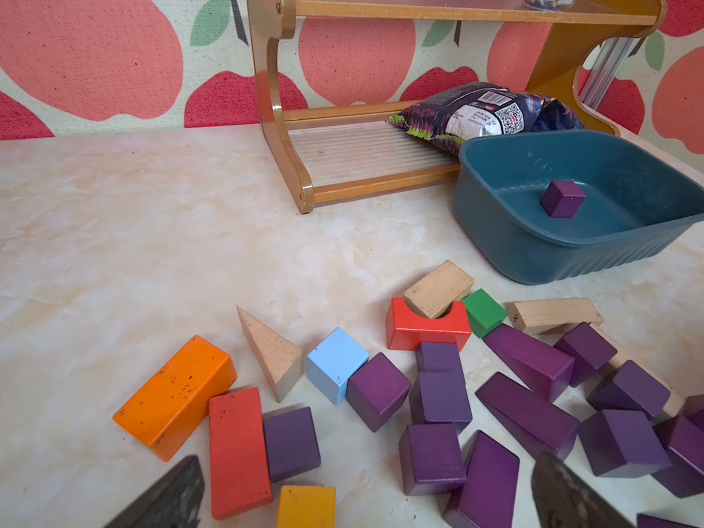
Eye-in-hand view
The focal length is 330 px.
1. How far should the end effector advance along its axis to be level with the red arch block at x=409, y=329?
13.2 cm
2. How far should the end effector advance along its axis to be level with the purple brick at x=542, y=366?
12.1 cm
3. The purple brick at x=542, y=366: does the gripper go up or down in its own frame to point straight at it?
Down
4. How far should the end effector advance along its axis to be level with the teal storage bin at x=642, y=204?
30.1 cm
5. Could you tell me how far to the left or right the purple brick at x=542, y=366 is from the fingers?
Right 12.9 cm
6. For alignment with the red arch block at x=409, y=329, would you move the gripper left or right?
Right
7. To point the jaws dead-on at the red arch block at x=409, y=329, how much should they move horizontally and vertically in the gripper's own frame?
Right 3.3 cm, then down 4.5 cm
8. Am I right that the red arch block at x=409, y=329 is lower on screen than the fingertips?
No
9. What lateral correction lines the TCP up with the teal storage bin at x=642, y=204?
Right 31.4 cm
